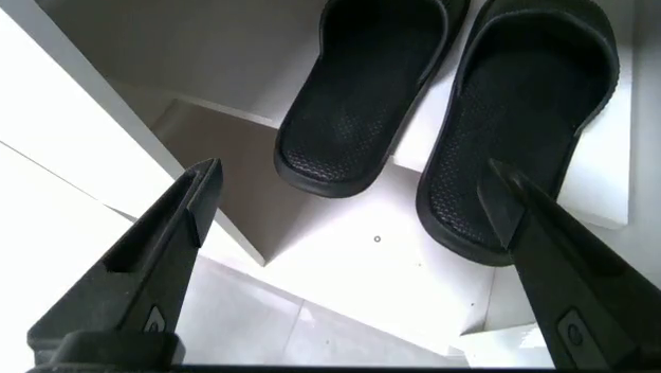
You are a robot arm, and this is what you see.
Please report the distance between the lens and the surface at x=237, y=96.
26.8 cm
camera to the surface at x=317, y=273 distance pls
41.9 cm
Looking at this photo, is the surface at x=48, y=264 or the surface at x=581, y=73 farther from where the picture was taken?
the surface at x=48, y=264
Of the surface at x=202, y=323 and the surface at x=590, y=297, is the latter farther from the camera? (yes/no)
no
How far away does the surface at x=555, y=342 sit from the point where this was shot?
8.7 cm
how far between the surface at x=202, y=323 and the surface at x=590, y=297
58.8 cm
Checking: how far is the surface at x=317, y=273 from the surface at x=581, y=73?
32.1 cm
